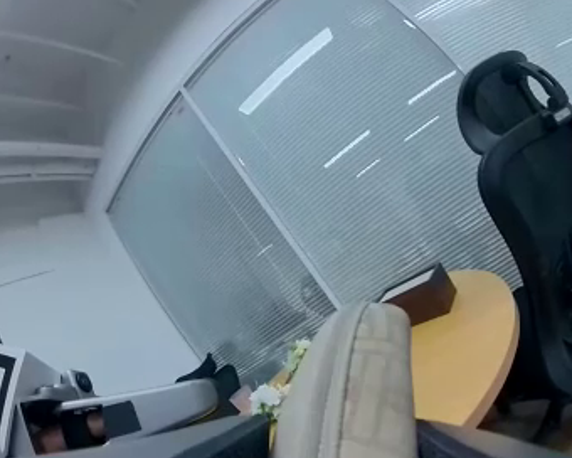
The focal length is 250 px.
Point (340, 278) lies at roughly 117.7 centimeters from the camera.
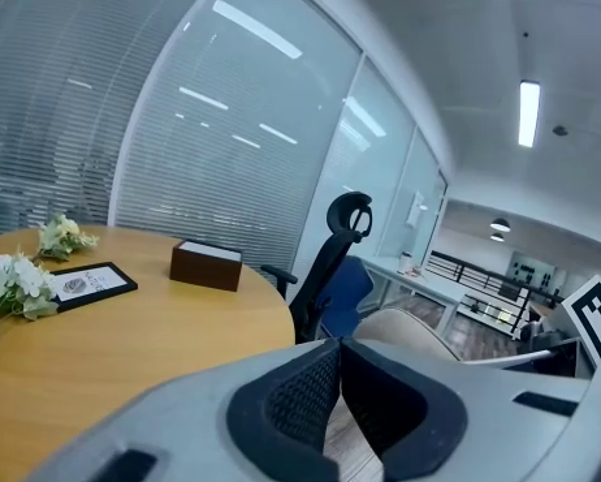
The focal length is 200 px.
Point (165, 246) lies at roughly 73.9 centimeters from the camera.
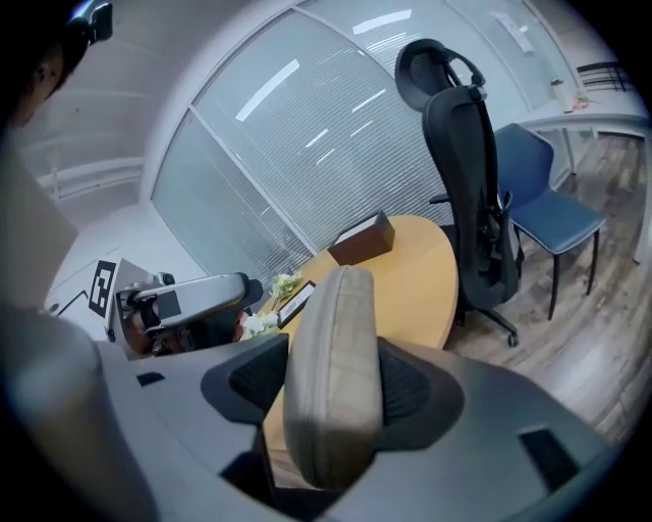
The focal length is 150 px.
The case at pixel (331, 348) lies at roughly 7.0 centimeters from the camera.
